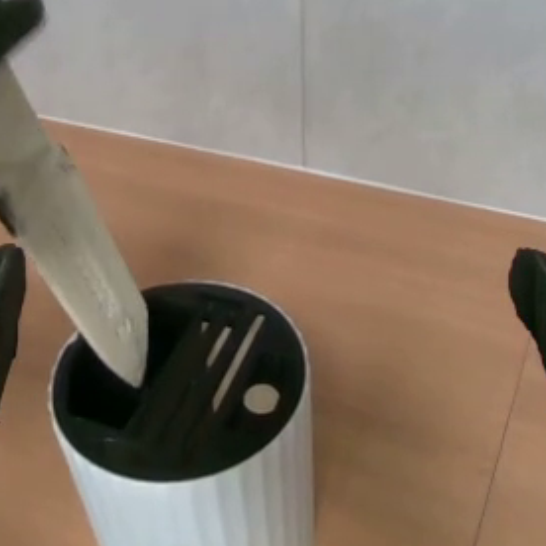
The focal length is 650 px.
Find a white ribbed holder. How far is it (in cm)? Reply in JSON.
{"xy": [202, 539], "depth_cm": 34.8}
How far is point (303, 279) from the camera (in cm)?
68.3
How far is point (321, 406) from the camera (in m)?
0.562
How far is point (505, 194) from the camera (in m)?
0.726
